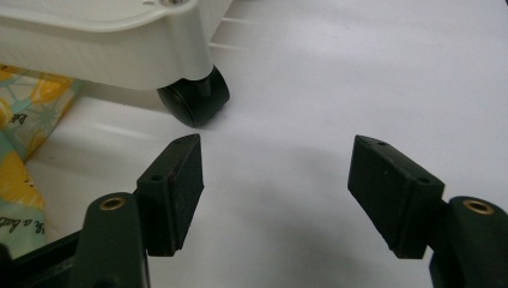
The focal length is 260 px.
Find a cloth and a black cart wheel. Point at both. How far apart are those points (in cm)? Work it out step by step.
Cloth: at (24, 120), depth: about 14.8 cm
Black cart wheel: at (194, 96), depth: about 13.8 cm
Gap in the image plane: about 10.0 cm
Depth gap = 14.8 - 13.8 = 1.0 cm
Distance = sqrt(gap in the image plane^2 + depth gap^2) = sqrt(10.0^2 + 1.0^2) = 10.0 cm
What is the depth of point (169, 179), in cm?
6.9
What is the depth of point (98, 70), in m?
0.118
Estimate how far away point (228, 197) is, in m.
0.137
